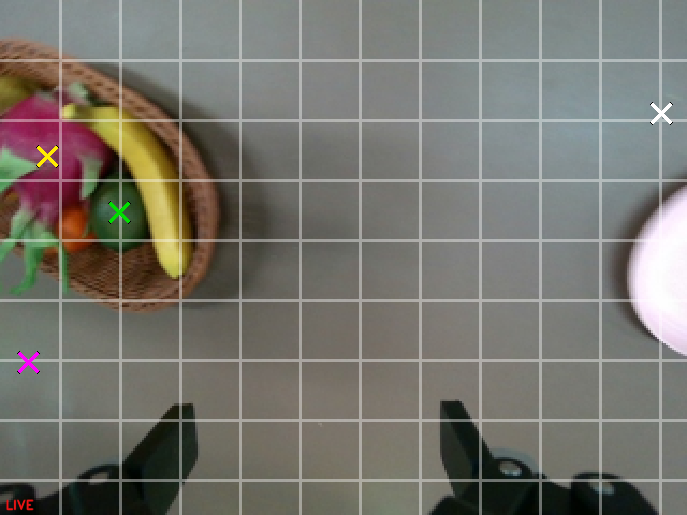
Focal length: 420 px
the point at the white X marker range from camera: 38 cm.
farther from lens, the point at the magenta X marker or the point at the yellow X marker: The point at the magenta X marker.
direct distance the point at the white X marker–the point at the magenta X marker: 87 cm.
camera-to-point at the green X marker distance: 44 cm.
